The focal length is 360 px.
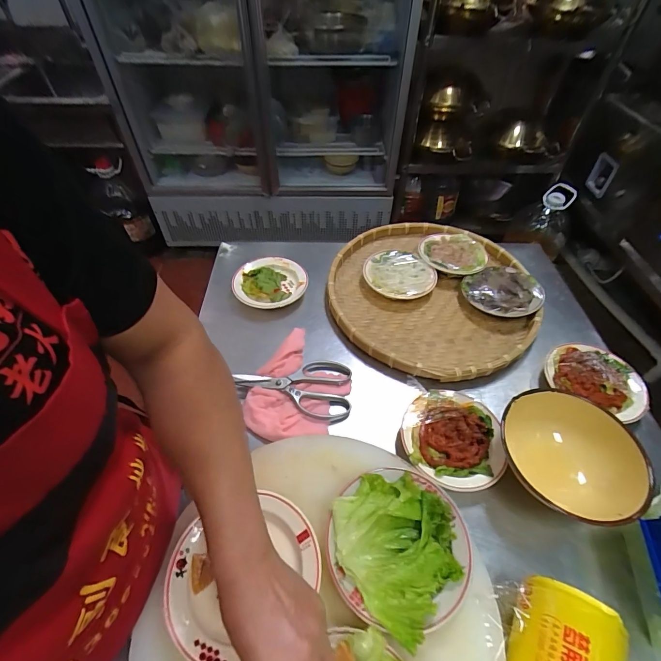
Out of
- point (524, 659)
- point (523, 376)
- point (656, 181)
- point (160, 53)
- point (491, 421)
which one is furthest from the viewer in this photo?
point (656, 181)

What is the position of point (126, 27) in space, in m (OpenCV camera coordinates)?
(-0.472, -0.698, 0.820)

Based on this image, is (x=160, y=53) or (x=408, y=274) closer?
(x=408, y=274)

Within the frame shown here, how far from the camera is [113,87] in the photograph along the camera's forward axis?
0.95 metres

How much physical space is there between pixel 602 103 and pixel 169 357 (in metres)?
1.41

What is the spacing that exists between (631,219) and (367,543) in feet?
4.43

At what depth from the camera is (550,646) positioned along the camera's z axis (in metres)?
0.33

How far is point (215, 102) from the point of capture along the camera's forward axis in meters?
1.02

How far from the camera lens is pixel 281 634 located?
10.76 inches

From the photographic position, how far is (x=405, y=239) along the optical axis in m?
0.79

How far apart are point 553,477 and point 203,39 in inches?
40.90

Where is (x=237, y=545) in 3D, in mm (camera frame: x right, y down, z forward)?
(-78, 180, 297)

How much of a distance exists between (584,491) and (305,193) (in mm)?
1133

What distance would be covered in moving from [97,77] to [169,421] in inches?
42.02

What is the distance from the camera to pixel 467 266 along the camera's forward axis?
0.71 m

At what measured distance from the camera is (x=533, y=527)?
0.47 meters

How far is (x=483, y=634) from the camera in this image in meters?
0.34

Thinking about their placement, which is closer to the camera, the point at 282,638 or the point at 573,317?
the point at 282,638

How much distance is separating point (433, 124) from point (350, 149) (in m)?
0.26

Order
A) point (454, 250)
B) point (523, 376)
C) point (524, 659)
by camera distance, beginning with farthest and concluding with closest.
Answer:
point (454, 250)
point (523, 376)
point (524, 659)

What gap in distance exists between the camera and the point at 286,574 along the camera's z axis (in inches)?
12.19

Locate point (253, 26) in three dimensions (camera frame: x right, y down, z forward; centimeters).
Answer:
(-15.3, -60.3, 70.5)

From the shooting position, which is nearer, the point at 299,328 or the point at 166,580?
the point at 166,580
